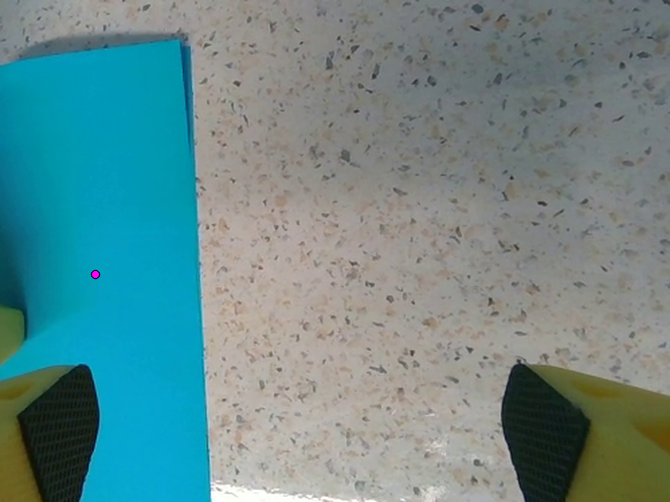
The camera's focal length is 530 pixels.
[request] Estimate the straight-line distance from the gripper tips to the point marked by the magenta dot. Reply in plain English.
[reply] The point marked by the magenta dot is 13.9 centimetres away.
